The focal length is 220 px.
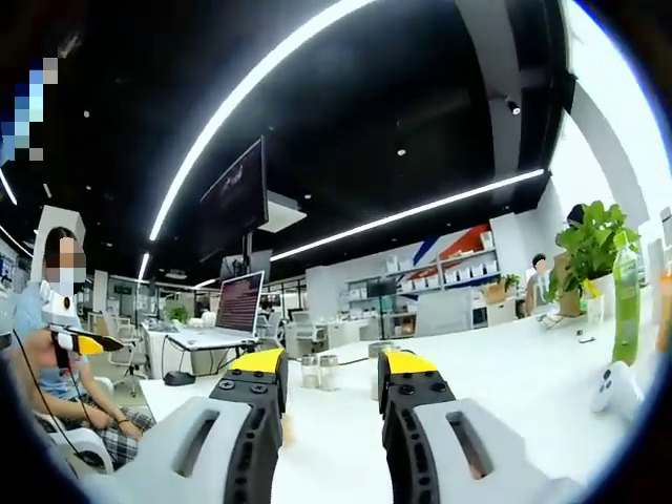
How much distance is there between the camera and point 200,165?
97.68 inches

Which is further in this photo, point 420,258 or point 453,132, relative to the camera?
point 420,258

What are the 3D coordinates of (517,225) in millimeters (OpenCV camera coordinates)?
(4162, -586, 3730)

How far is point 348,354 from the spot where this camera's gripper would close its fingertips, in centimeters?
88.9

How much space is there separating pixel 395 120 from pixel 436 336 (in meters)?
2.378

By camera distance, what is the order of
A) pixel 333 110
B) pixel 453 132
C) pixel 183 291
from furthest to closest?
pixel 183 291 → pixel 453 132 → pixel 333 110

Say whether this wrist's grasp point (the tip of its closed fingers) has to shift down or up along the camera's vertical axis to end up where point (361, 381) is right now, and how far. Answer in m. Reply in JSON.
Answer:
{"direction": "down", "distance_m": 0.294}

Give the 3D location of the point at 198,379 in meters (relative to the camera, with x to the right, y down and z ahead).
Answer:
(-0.404, 0.385, 0.487)

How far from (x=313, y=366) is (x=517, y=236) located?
5.265m

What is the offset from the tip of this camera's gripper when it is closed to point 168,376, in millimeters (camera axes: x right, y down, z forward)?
(-463, 287, 274)

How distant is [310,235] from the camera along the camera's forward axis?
196.95 inches

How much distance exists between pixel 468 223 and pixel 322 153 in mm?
3931

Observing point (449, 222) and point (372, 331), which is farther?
point (449, 222)

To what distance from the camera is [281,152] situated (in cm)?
263.6

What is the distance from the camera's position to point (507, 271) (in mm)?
3658

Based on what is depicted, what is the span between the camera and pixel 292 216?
11.952 feet

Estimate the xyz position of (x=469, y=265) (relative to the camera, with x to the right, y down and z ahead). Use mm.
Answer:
(3066, 320, 4319)

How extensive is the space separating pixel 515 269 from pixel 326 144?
14.606 ft

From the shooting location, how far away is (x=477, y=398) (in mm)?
261

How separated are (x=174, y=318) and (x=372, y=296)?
134.97 inches

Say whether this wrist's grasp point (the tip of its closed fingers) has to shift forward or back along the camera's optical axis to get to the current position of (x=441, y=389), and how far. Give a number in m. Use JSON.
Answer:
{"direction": "back", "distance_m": 0.066}

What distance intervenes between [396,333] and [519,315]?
3.315 metres

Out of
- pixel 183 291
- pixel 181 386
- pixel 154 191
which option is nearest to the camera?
pixel 181 386

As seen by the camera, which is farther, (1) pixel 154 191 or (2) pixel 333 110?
(1) pixel 154 191

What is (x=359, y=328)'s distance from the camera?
149.39 inches

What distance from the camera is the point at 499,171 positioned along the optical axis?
2821 millimetres

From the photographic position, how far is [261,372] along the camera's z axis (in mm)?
72
